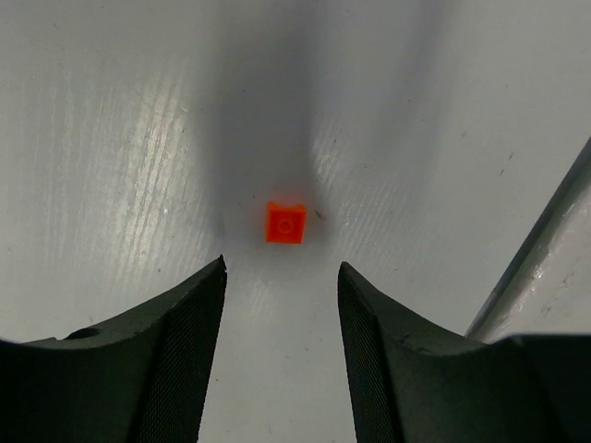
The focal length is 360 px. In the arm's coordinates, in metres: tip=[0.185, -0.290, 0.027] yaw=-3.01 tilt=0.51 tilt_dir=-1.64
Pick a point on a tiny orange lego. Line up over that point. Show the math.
Tiny orange lego: at (286, 221)
Going straight down, the gripper lands at: (276, 244)
Offset right in the picture ≈ 0.004 m
Offset up in the picture ≈ 0.015 m
Picture right, in the arm's axes = (cos(yaw), sin(yaw)) = (cos(-3.01), sin(-3.01)) = (-0.991, -0.131)
Picture up, in the arm's axes = (-sin(yaw), cos(yaw)) = (0.131, -0.991)
Move = offset right × picture right + offset up × picture up = 0.004 × (-0.991, -0.131) + 0.015 × (0.131, -0.991) = (-0.002, -0.015) m
Target = tip + move = (0.185, -0.290) + (-0.002, -0.015) = (0.183, -0.305) m
Distance to move = √((-0.002)² + (-0.015)²) = 0.015 m
Already lined up (within 0.02 m)? 0.015 < 0.02, so yes
